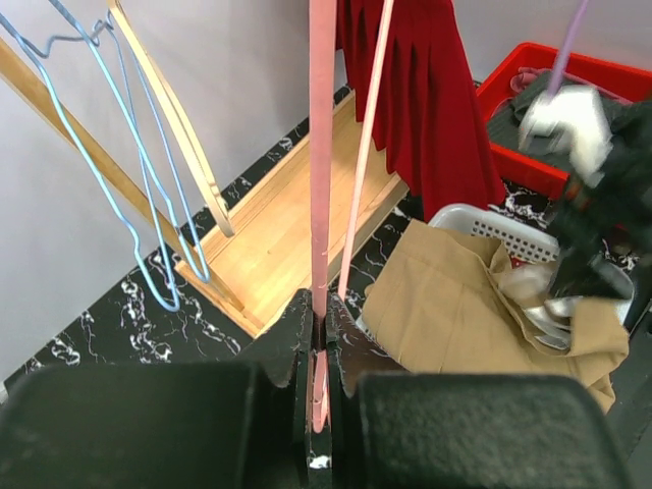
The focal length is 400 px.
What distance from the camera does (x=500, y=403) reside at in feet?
0.11

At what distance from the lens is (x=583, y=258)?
0.33 metres

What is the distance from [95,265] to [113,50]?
381 mm

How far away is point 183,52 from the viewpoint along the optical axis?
2.126 ft

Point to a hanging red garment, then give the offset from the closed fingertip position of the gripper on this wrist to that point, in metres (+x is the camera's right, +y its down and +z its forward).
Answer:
(418, 92), offset (0.125, -0.231, 0.388)

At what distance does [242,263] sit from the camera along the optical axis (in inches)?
29.39

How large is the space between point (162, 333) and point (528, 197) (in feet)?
2.29

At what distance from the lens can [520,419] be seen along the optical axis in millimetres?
33

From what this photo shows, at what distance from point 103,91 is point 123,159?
11.7 cm

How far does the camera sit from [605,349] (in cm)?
41.2

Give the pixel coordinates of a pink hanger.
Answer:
[323, 153]

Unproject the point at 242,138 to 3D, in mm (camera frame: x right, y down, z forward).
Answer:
(-178, -232, 834)

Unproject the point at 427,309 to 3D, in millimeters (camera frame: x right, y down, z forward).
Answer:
(121, 74, 481)

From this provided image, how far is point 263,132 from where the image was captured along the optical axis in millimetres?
868

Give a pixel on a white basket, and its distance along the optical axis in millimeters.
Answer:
(488, 227), 578 millimeters

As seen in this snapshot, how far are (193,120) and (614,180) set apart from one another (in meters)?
0.66

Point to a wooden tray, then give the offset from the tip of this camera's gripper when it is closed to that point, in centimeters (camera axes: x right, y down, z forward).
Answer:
(286, 239), offset (-7.5, -3.5, 60.5)

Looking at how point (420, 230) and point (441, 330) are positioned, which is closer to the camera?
point (441, 330)

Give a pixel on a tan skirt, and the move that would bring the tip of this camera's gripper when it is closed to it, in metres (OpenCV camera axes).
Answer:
(458, 307), offset (0.159, 0.051, 0.325)

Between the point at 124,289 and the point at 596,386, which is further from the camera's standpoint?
the point at 124,289

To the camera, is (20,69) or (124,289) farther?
(124,289)

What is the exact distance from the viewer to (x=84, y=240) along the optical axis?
2.284 ft
